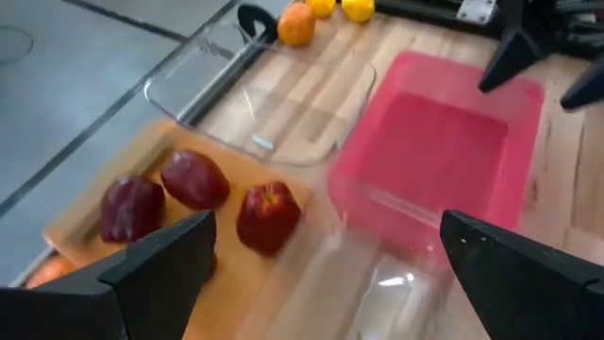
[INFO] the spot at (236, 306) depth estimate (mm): 329
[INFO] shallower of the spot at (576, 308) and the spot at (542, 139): spot at (576, 308)
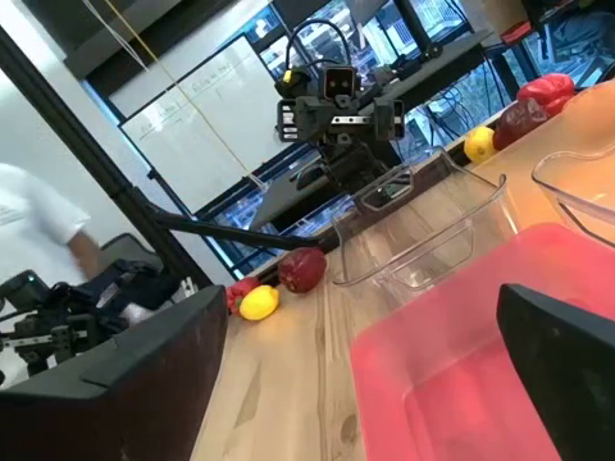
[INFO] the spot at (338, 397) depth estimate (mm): 404
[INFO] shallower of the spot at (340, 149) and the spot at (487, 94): spot at (340, 149)
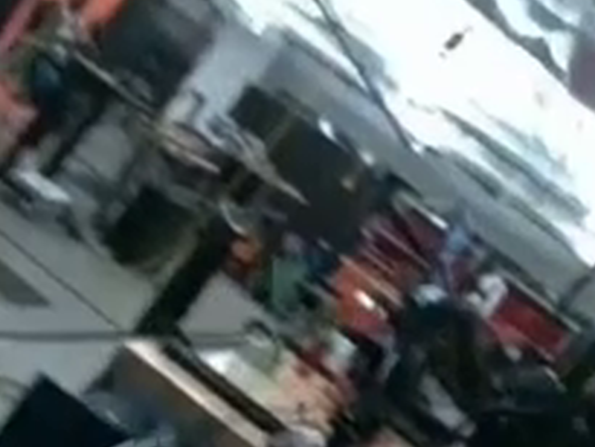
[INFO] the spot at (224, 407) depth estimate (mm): 1714
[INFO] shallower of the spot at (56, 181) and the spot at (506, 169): spot at (506, 169)
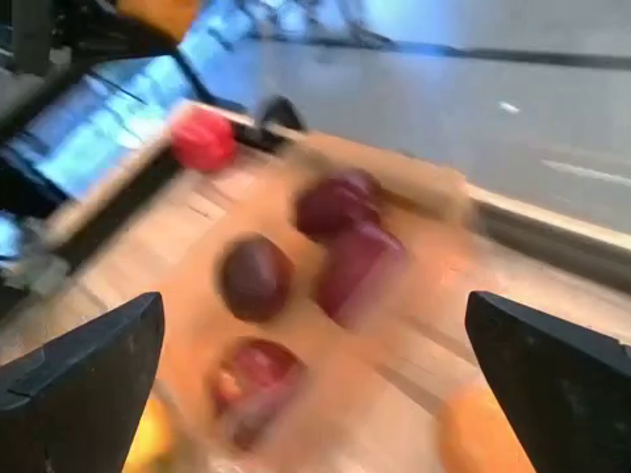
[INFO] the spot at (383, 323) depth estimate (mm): 305
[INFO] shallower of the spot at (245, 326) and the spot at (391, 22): spot at (245, 326)
